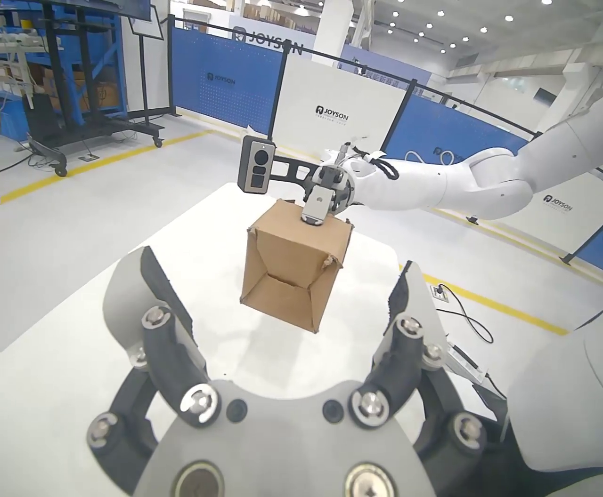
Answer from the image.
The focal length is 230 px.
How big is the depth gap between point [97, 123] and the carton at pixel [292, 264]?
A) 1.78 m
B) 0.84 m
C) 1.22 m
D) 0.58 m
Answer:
A) 1.78 m
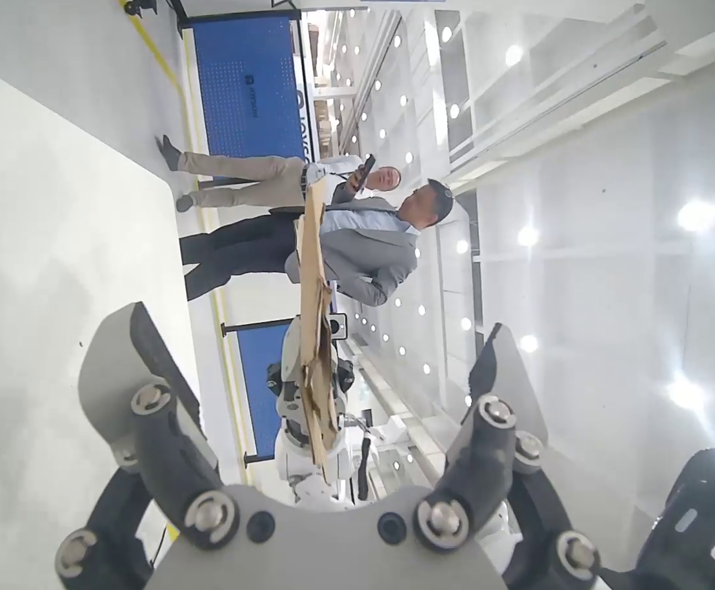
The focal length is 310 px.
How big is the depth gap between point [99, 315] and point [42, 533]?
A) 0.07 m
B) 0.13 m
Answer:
B) 0.13 m
